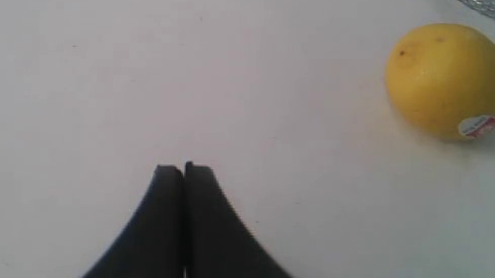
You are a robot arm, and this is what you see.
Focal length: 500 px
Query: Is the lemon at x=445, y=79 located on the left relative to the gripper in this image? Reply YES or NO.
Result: NO
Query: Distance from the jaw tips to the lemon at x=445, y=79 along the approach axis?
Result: It's 4.4 inches.
